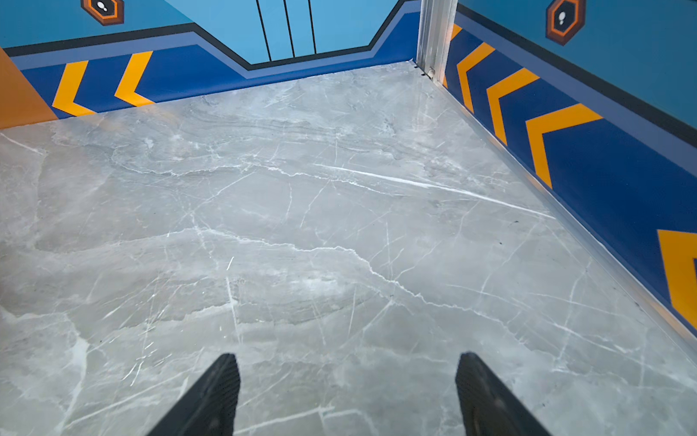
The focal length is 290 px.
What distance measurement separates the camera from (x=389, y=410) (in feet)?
0.557

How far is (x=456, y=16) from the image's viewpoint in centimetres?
41.0

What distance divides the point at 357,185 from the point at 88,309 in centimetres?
23.0

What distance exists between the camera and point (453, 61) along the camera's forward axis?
444 millimetres

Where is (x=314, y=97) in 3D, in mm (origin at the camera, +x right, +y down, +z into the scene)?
(-46, -157, 397)

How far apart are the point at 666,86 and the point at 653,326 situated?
16.2cm

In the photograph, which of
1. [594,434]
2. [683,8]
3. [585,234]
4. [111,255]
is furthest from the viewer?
[585,234]

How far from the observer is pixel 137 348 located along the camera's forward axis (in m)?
0.201

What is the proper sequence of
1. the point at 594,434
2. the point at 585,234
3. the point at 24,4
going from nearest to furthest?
the point at 594,434 → the point at 585,234 → the point at 24,4

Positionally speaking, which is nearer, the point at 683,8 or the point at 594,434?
the point at 594,434

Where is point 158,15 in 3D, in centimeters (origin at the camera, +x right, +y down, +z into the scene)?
(-25.0, -25.0, 37.6)

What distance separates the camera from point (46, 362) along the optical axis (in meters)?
0.200

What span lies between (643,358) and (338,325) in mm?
188

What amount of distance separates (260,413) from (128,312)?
125 mm

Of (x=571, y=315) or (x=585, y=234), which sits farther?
(x=585, y=234)

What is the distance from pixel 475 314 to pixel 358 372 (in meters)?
0.086

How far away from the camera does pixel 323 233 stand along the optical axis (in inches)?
9.88

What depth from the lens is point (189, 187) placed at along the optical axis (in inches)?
11.72

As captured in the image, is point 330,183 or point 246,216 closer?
point 246,216

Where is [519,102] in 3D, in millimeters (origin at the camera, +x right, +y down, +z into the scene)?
(206, -130, 337)

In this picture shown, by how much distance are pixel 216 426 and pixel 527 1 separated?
40.7cm

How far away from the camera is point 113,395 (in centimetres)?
18.5

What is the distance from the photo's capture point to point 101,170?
32.4 centimetres
